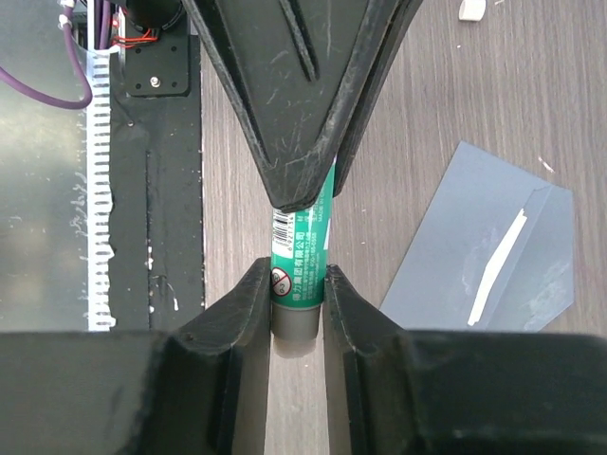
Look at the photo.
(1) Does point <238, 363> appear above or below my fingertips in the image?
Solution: Point <238, 363> appears below the fingertips in the image.
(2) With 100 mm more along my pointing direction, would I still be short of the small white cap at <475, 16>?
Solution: Yep
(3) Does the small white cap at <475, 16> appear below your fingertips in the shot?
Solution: Nope.
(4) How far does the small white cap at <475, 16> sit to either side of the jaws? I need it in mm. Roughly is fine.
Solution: About 185 mm right.
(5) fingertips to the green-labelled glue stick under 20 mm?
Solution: Nope
